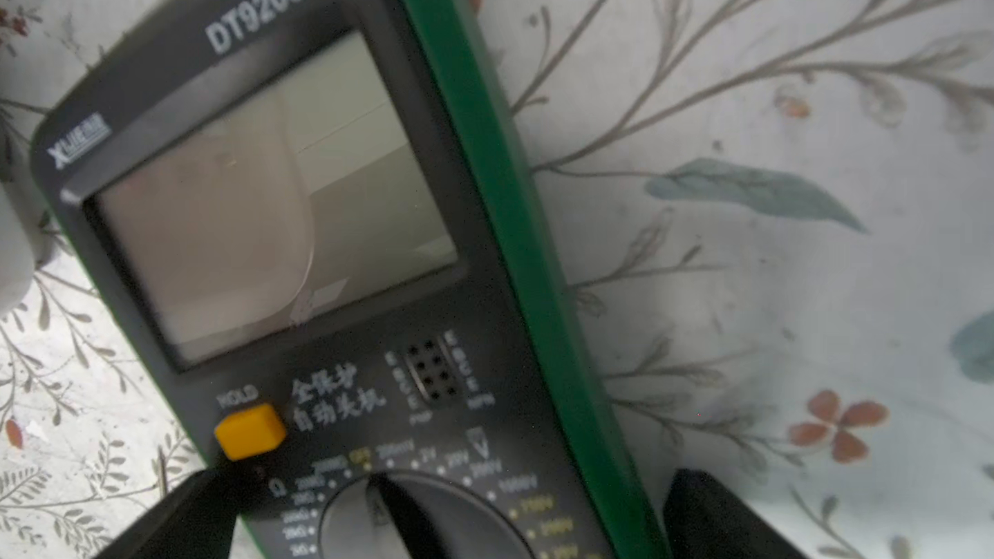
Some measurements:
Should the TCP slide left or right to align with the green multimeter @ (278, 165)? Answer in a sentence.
Pretty sure it's left.

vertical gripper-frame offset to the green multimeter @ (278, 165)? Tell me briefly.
2.4 in up relative to the gripper axis.

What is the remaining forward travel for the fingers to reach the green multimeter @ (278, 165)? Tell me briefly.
0.6 in forward.

